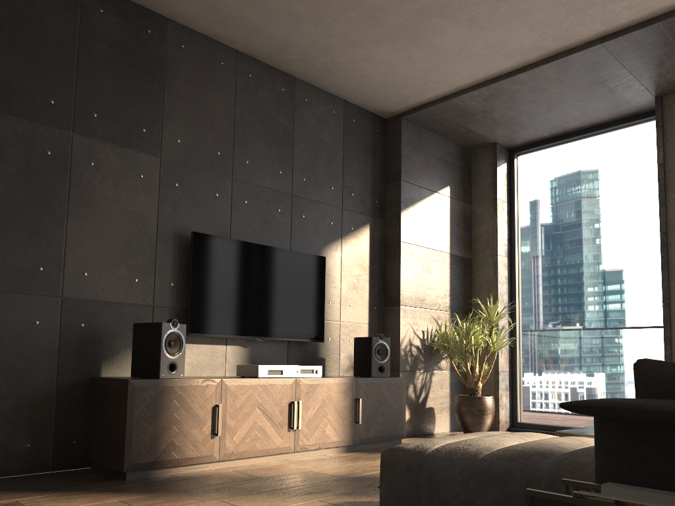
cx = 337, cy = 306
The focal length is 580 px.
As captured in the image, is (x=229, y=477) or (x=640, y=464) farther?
(x=229, y=477)

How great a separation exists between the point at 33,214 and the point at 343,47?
2533 mm

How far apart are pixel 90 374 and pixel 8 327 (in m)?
0.54

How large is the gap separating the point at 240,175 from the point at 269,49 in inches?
39.5

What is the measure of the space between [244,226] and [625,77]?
330 centimetres

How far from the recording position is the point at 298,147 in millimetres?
4874

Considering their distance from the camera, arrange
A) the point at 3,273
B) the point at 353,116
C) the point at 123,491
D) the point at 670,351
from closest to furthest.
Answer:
1. the point at 123,491
2. the point at 3,273
3. the point at 670,351
4. the point at 353,116

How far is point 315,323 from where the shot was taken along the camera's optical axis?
478 cm

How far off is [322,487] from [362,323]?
2.35 meters

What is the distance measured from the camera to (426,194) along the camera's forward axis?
5.77m

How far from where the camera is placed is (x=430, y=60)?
4.61m

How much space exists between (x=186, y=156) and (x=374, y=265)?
206 centimetres

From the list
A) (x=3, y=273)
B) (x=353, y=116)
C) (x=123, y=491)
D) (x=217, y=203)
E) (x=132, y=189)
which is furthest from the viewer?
(x=353, y=116)

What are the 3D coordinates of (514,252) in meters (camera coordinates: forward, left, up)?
(6.16, -1.87, 0.58)

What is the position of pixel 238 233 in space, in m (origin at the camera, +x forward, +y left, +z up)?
(4.40, 0.75, 0.55)

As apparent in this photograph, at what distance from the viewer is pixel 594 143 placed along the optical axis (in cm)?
569

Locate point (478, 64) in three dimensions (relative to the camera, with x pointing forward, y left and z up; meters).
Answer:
(4.65, -1.13, 1.93)

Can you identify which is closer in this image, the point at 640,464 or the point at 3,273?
the point at 640,464

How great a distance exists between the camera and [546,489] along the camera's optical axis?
178 centimetres

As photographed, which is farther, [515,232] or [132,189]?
[515,232]

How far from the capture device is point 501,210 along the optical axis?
20.1ft

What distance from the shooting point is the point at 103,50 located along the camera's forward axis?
3744 mm

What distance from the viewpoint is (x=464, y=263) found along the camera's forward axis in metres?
6.17
